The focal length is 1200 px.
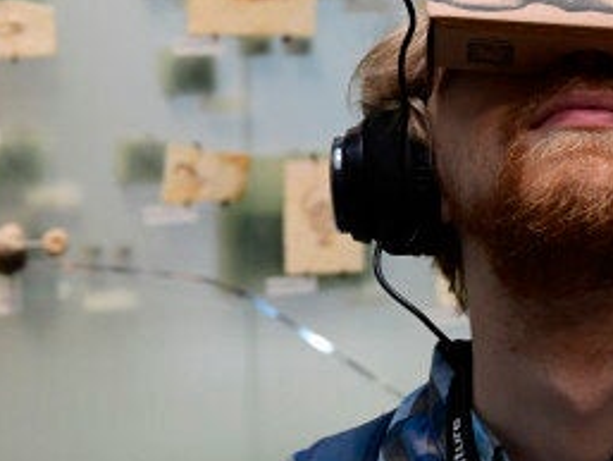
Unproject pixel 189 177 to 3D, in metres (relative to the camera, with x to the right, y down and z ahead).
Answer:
(-0.24, -0.11, 2.43)

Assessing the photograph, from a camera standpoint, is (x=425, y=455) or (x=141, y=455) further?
(x=141, y=455)

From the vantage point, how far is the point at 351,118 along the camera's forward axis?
100 inches

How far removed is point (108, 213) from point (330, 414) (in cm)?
63

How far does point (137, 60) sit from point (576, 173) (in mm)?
1514

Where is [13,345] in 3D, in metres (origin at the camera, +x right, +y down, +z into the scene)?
(-0.58, 0.23, 2.33)

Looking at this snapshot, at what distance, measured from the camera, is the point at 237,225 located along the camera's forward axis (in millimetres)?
2477

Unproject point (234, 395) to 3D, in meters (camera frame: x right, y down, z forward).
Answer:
(-0.15, 0.34, 2.48)

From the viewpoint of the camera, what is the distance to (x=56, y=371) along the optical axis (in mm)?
2359

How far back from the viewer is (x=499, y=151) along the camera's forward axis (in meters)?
1.09

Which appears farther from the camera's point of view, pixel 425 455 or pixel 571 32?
pixel 425 455

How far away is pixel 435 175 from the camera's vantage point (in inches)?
46.8

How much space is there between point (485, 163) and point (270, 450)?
1.52m

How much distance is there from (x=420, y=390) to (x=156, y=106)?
1314 millimetres

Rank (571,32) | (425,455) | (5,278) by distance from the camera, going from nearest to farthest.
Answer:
1. (571,32)
2. (425,455)
3. (5,278)

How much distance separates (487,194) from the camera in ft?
3.60

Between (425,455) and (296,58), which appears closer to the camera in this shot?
(425,455)

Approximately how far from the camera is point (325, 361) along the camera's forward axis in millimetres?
2535

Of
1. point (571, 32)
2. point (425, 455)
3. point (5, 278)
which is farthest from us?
point (5, 278)

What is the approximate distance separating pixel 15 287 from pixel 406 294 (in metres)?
0.84

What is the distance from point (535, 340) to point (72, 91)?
1.46 meters

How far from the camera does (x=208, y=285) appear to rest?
246cm

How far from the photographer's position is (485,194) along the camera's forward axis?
1099 mm
